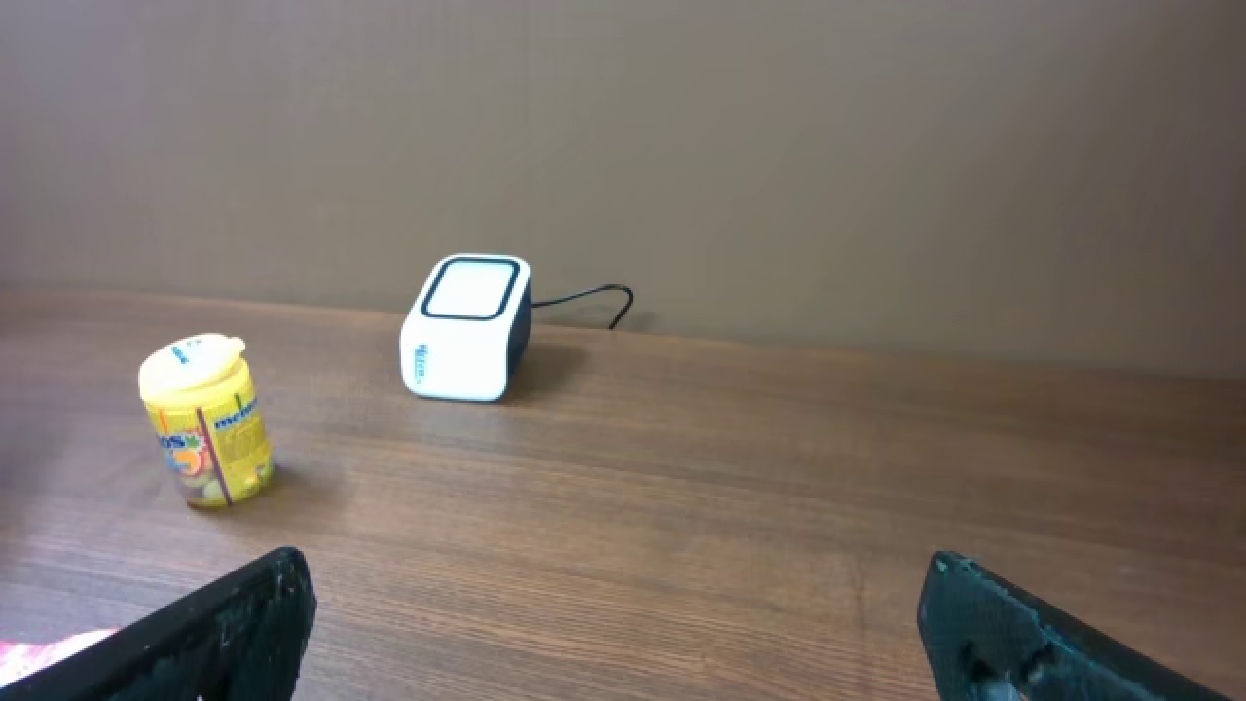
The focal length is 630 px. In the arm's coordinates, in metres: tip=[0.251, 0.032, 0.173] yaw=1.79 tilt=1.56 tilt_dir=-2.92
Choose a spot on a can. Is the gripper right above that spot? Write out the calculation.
Can: at (197, 388)
Going straight down, the gripper lands: below the picture
Offset right in the picture: about -0.244 m
Offset up in the picture: about 0.244 m
Picture right, in the arm's axes = (cos(yaw), sin(yaw)) = (cos(1.79), sin(1.79)) = (-0.217, 0.976)
Picture up, in the arm's axes = (-sin(yaw), cos(yaw)) = (-0.976, -0.217)
Move = offset right * picture right + offset up * picture up = -0.244 * (-0.217, 0.976) + 0.244 * (-0.976, -0.217) = (-0.185, -0.291) m
New position = tip + move = (0.251, 0.032) + (-0.185, -0.291) = (0.066, -0.259) m
Distance to move = sqrt((-0.185)^2 + (-0.291)^2) = 0.345 m
Lined up (within 0.02 m)? 0.345 >= 0.02, so no
